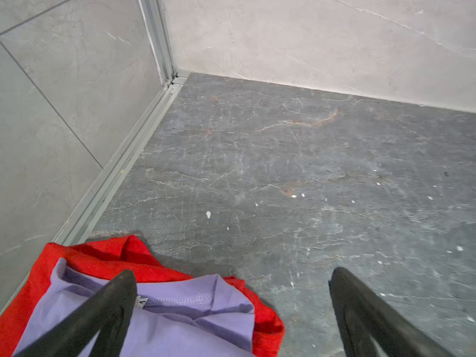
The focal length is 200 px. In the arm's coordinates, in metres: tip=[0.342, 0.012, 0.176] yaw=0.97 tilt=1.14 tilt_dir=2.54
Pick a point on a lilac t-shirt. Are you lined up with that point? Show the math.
Lilac t-shirt: at (164, 321)
Going straight down, the gripper lands at: (232, 313)
Gap right in the picture ≈ -0.062 m
Gap up in the picture ≈ -0.006 m
Picture right, in the arm's axes = (cos(yaw), sin(yaw)) = (cos(0.97), sin(0.97)) = (0.565, 0.825)
Picture up, in the arm's axes = (-sin(yaw), cos(yaw)) = (-0.825, 0.565)
Move = gap right × picture right + gap up × picture up = -0.062 × (0.565, 0.825) + (-0.006) × (-0.825, 0.565) = (-0.030, -0.055) m
New position = tip + move = (0.342, 0.012) + (-0.030, -0.055) = (0.312, -0.043) m
Length of the move = √((-0.030)² + (-0.055)²) = 0.063 m
Lined up (within 0.02 m)? 0.063 ≥ 0.02, so no
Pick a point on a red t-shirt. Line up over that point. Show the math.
Red t-shirt: at (103, 256)
Going straight down, the gripper lands at: (232, 313)
Gap right in the picture ≈ -0.155 m
Gap up in the picture ≈ 0.056 m
Picture right, in the arm's axes = (cos(yaw), sin(yaw)) = (cos(0.97), sin(0.97)) = (0.565, 0.825)
Picture up, in the arm's axes = (-sin(yaw), cos(yaw)) = (-0.825, 0.565)
Move = gap right × picture right + gap up × picture up = -0.155 × (0.565, 0.825) + 0.056 × (-0.825, 0.565) = (-0.134, -0.096) m
New position = tip + move = (0.342, 0.012) + (-0.134, -0.096) = (0.208, -0.084) m
Length of the move = √((-0.134)² + (-0.096)²) = 0.165 m
Lined up already (within 0.02 m)? 0.165 ≥ 0.02, so no
